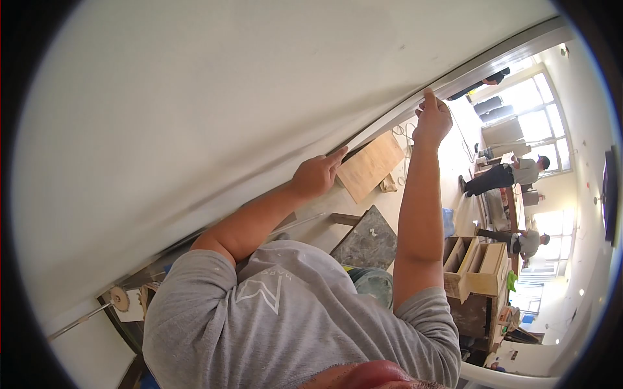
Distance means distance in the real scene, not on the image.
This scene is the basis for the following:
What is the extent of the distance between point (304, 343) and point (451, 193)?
2781 millimetres

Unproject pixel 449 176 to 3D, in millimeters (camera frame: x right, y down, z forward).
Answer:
(1796, -272, 2227)

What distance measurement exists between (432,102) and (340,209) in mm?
1264

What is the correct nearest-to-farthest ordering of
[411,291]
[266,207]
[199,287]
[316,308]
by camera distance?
[199,287] → [316,308] → [411,291] → [266,207]

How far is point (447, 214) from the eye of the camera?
204.0 cm

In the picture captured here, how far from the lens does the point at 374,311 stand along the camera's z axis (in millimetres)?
239

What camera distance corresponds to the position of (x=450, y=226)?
2060mm

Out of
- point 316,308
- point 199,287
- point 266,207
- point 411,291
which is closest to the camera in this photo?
point 199,287

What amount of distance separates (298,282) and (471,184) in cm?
319.1

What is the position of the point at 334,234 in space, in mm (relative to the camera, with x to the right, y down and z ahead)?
(149, 296, 1526)

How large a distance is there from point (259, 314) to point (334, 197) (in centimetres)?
142.4

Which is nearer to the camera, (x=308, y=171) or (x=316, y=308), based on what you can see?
(x=316, y=308)

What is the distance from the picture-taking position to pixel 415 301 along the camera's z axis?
0.842 ft

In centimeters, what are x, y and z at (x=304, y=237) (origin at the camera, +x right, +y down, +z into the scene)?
(-8.3, 31.6, 150.3)

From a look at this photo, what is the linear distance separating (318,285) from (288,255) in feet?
0.335

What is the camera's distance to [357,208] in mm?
1633

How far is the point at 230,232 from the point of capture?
13.80 inches

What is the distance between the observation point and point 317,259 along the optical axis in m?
0.398

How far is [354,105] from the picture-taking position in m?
0.303

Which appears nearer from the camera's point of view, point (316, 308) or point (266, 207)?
point (316, 308)

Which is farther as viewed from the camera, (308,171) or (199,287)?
(308,171)

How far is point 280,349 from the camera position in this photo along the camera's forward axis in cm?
15.5

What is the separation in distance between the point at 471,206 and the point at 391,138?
2216 mm
